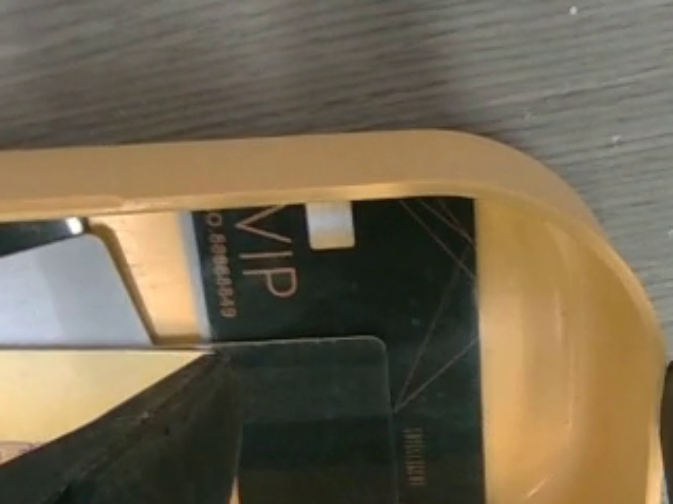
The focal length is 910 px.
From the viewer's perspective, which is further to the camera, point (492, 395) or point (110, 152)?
point (492, 395)

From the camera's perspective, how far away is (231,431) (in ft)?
0.49

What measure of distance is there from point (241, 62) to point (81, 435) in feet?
0.28

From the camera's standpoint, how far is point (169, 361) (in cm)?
18.9

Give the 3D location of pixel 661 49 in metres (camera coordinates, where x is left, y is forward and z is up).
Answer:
(-0.061, 0.166, 0.038)

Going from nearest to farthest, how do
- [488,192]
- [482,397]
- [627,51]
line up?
[488,192]
[627,51]
[482,397]

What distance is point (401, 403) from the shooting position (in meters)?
0.19

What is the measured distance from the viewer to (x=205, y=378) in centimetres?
13.9

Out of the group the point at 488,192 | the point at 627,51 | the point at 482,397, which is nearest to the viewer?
the point at 488,192

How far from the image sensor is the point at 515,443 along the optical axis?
0.19 metres

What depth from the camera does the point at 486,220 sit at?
0.582ft

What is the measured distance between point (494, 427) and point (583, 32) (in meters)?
0.08

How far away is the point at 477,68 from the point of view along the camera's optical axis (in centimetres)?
17.0

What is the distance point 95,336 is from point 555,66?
4.17 inches

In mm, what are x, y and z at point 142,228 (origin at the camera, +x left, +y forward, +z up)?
(37, 185, 4)

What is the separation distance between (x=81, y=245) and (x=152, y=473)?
8.2 centimetres

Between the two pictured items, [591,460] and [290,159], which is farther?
[591,460]

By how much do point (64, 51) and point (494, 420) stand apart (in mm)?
112

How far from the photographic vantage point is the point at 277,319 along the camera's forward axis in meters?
0.19

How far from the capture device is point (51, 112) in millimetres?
181

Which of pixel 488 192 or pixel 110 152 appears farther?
pixel 110 152

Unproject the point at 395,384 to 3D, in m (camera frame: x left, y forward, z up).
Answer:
(-0.013, 0.188, -0.027)

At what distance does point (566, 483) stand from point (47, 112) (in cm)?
12.7
